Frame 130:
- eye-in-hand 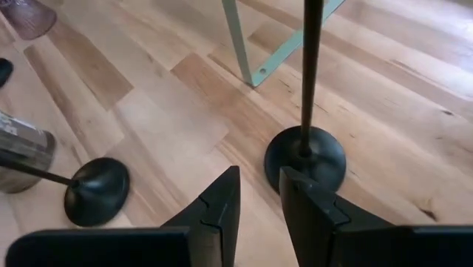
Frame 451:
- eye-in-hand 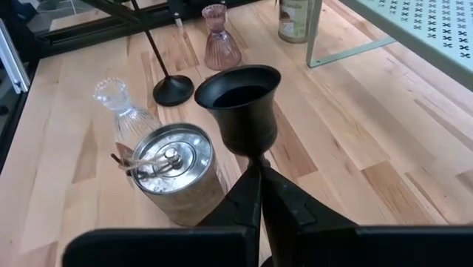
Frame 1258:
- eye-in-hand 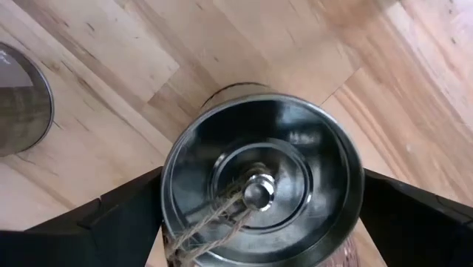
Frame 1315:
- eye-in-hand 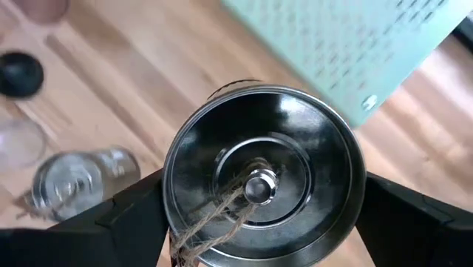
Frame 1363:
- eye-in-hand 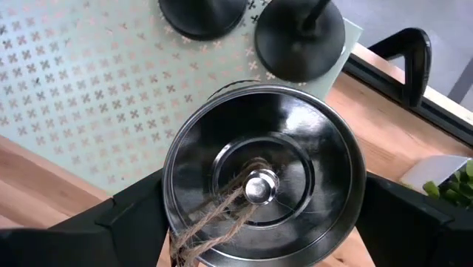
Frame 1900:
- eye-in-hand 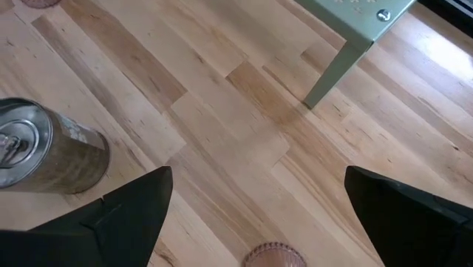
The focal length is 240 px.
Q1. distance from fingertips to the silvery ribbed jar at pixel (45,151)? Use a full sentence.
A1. The gap from the gripper tips to the silvery ribbed jar at pixel (45,151) is around 0.184m.

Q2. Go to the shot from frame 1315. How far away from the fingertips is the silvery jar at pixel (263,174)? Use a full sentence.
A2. The distance separating the silvery jar at pixel (263,174) from the fingertips is 0.030m.

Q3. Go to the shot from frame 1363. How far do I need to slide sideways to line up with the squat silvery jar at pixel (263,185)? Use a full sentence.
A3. The lateral shift required before the jaws line up with the squat silvery jar at pixel (263,185) is 0.003m to the left.

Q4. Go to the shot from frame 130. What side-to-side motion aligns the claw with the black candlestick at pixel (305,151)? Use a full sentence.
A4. With respect to the gripper tips, the lateral displacement of the black candlestick at pixel (305,151) is 0.039m to the right.

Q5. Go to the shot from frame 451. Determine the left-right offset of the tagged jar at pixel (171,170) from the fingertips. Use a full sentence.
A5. The arm's lateral step to align the jaws with the tagged jar at pixel (171,170) is 0.072m to the left.

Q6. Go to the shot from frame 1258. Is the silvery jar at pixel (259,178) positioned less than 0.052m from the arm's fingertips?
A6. Yes.

